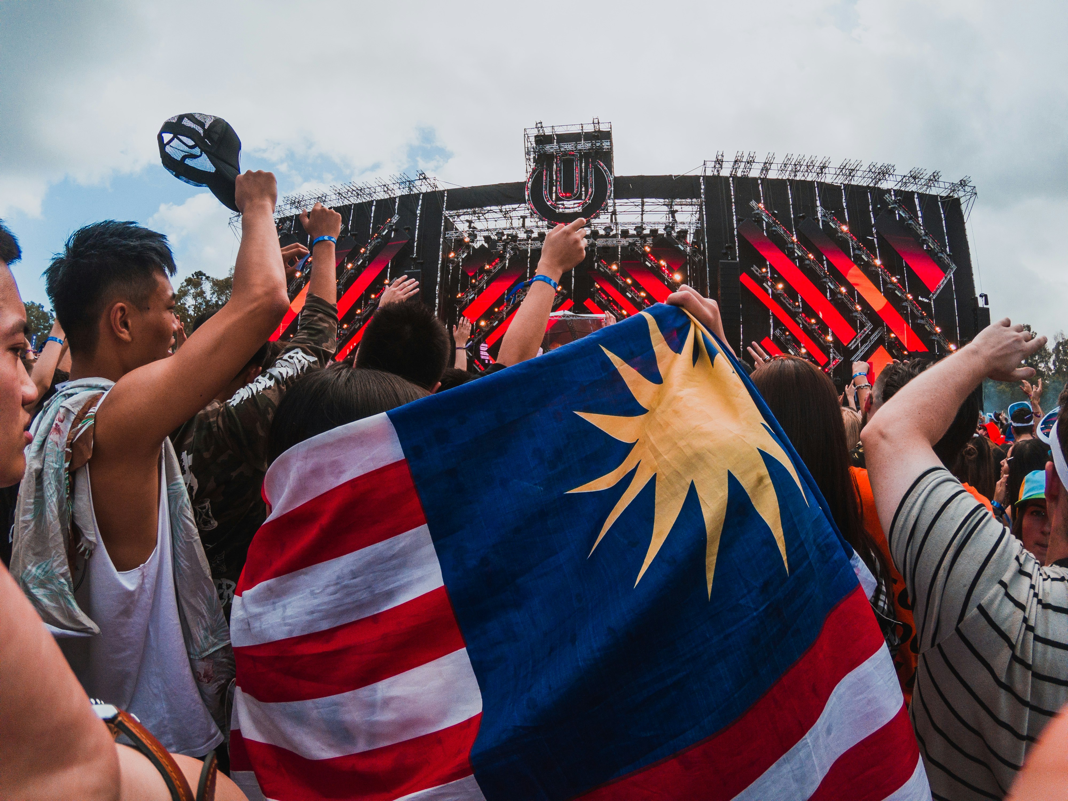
Q1. I want the one farther from the camera, the white tank top located at (x=138, y=638) or the woman with long brown hair located at (x=840, y=488).
A1. the woman with long brown hair

